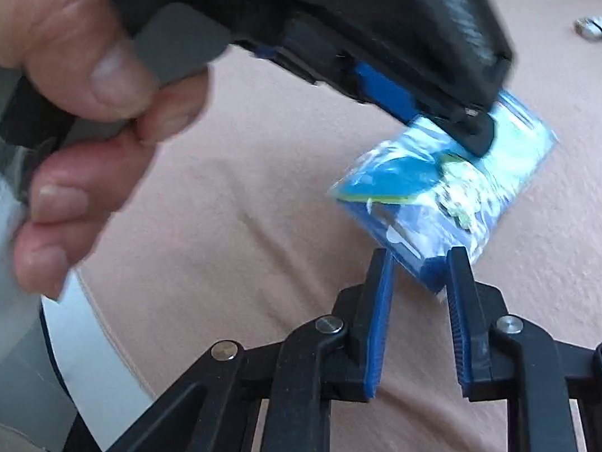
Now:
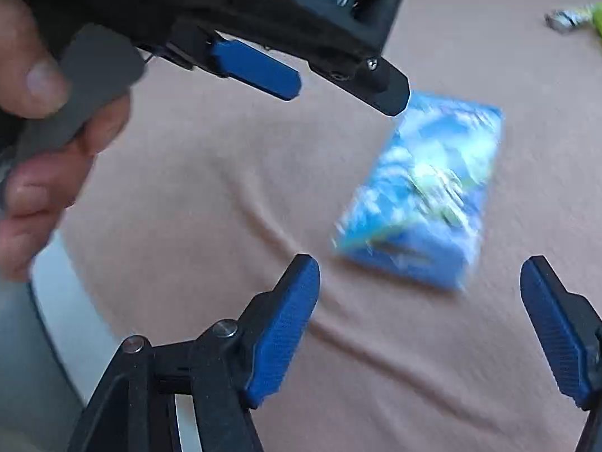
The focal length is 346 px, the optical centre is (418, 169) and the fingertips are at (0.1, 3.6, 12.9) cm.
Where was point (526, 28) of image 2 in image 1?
[555, 35]
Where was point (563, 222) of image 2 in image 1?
[595, 246]
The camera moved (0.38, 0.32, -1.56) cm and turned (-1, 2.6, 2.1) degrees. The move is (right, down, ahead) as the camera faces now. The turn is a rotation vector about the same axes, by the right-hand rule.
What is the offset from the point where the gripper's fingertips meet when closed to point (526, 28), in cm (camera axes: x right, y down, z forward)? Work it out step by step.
In image 1: (555, 35)
Lens distortion: too large to triangulate
Estimated depth ≈ 29.2 cm
Right of the camera ≈ 10.1 cm
Down from the camera ≈ -13.1 cm
Offset = (right, down, depth) − fingertips = (10.1, -13.1, 29.2) − (0.1, 3.6, 12.9) = (10.0, -16.7, 16.3) cm
Between the fingers? no
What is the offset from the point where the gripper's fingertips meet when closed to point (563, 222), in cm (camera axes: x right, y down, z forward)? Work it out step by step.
In image 1: (595, 246)
Lens distortion: too large to triangulate
Estimated depth ≈ 16.8 cm
Right of the camera ≈ 7.6 cm
Down from the camera ≈ 2.8 cm
Offset = (right, down, depth) − fingertips = (7.6, 2.8, 16.8) − (0.1, 3.6, 12.9) = (7.5, -0.8, 3.9) cm
Between the fingers? no
